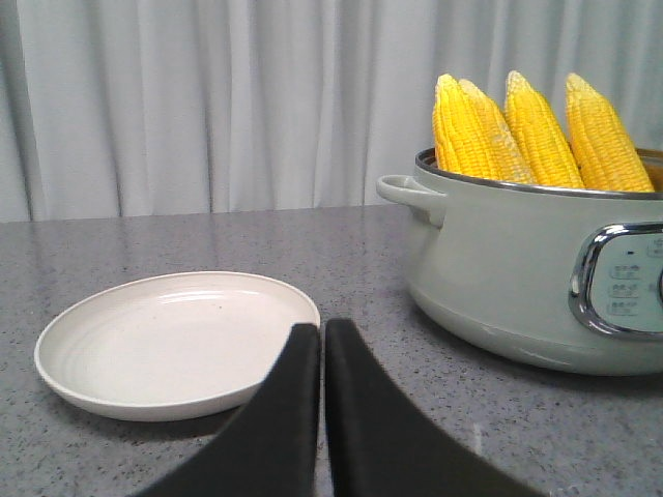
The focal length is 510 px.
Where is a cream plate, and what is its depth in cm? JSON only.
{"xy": [169, 347], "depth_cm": 38.0}
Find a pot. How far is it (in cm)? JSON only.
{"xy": [544, 274], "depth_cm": 32.2}
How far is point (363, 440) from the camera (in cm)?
7.1
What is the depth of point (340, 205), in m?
0.818
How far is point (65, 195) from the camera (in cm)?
73.1
